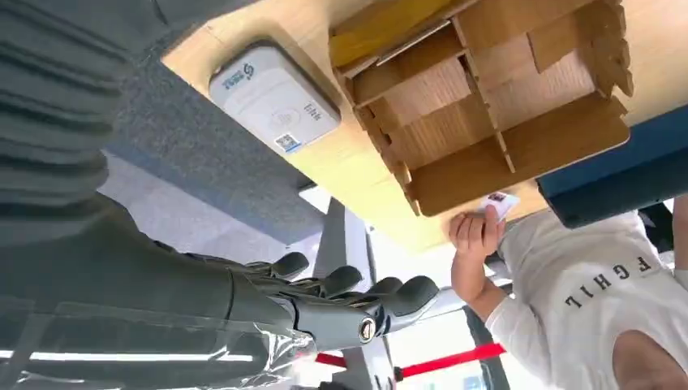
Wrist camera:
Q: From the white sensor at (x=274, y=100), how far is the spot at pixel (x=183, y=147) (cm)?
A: 132.8 cm
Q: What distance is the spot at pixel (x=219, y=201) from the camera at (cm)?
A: 185.5 cm
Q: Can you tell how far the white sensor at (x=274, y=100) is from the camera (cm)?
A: 34.9 cm
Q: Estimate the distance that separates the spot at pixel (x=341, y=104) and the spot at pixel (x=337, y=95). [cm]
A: 1.4 cm
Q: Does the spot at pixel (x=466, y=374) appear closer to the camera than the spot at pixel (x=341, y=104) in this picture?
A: no
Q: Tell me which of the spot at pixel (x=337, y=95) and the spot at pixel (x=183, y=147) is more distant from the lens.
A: the spot at pixel (x=183, y=147)
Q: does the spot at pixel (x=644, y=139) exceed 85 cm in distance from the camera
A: no
